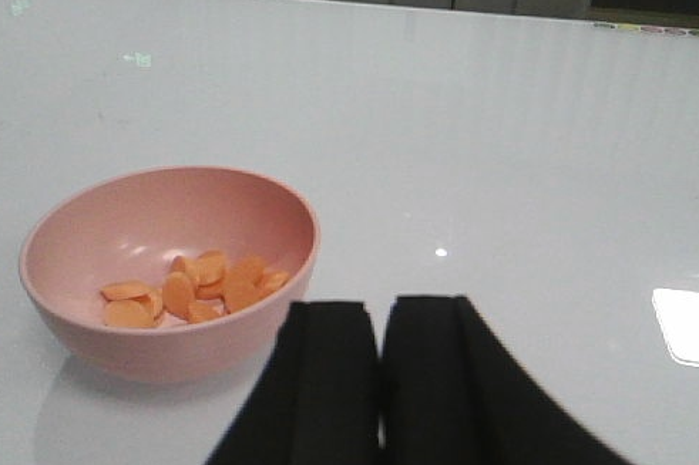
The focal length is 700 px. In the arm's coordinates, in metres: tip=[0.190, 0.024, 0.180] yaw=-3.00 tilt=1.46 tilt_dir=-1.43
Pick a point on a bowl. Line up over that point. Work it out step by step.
Bowl: at (121, 229)
Going straight down, the gripper lands at: (381, 352)
Offset right in the picture: about -0.132 m
Offset up in the picture: about 0.228 m
Picture right, in the arm's axes = (cos(yaw), sin(yaw)) = (cos(-3.00), sin(-3.00)) = (-0.990, -0.141)
Picture up, in the arm's axes = (-sin(yaw), cos(yaw)) = (0.141, -0.990)
Move = offset right * picture right + offset up * picture up = -0.132 * (-0.990, -0.141) + 0.228 * (0.141, -0.990) = (0.163, -0.207) m
New position = tip + move = (0.190, 0.024) + (0.163, -0.207) = (0.353, -0.183) m
Length of the move = sqrt(0.163^2 + (-0.207)^2) = 0.263 m
Lined up already (within 0.02 m)? 0.263 >= 0.02, so no
